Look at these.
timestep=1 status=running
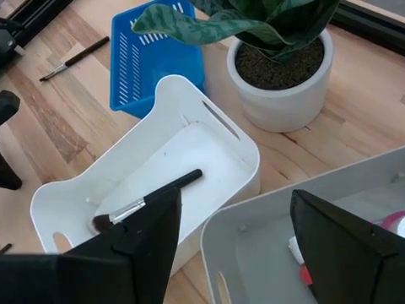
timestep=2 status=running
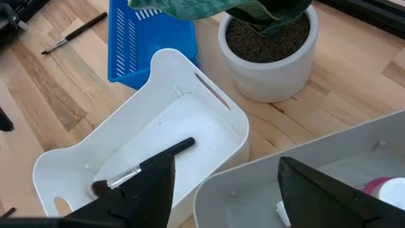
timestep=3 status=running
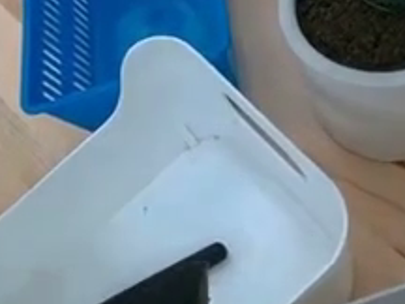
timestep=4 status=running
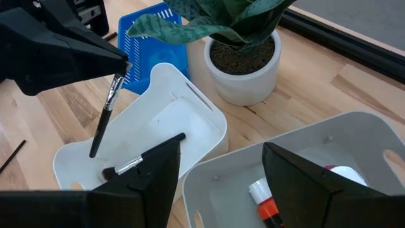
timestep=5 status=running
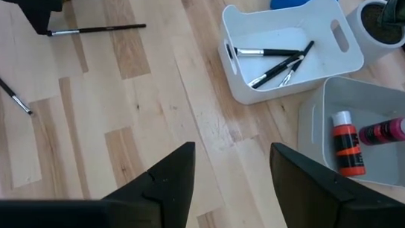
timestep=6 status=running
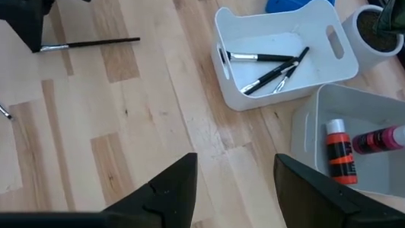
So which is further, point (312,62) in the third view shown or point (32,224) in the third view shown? point (32,224) in the third view shown
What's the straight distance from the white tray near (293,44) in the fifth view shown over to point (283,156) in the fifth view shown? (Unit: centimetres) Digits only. 39.4
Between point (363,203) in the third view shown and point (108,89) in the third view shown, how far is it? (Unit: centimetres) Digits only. 13.7
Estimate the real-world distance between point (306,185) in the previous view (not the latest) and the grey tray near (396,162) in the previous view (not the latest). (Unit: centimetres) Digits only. 44.1
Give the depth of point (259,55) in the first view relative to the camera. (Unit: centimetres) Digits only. 25.8
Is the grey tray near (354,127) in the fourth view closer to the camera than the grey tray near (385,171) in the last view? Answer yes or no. yes
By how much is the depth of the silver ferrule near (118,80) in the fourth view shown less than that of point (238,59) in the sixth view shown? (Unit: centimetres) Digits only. 24.2
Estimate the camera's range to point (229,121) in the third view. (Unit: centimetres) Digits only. 30.7
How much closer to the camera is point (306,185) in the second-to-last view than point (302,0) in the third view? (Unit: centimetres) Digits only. 19.8
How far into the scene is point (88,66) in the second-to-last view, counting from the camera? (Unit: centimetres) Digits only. 37.6
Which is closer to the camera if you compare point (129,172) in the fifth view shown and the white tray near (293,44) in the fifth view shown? point (129,172) in the fifth view shown
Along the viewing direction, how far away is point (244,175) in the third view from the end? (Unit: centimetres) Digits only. 26.3
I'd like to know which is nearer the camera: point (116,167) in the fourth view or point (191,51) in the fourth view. point (116,167) in the fourth view
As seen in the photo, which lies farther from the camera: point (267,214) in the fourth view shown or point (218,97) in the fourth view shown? point (218,97) in the fourth view shown
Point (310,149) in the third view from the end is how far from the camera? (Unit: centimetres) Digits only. 25.5
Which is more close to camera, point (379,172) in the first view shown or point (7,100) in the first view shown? point (379,172) in the first view shown
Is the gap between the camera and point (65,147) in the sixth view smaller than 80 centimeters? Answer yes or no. yes
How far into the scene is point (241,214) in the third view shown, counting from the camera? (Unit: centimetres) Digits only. 31.1
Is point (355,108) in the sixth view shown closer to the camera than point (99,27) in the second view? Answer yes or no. yes
